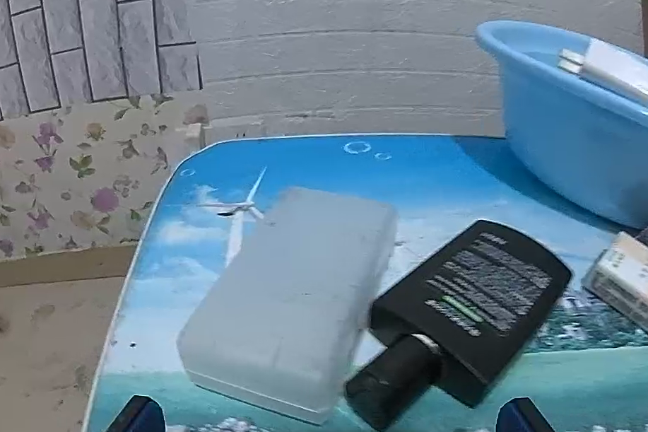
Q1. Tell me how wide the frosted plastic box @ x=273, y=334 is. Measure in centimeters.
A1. 6.0 cm.

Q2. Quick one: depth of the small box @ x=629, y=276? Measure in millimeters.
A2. 183 mm.

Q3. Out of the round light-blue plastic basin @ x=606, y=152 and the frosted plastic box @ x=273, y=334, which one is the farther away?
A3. The round light-blue plastic basin.

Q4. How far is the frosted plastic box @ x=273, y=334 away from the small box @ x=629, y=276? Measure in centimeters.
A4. 17.7 cm.

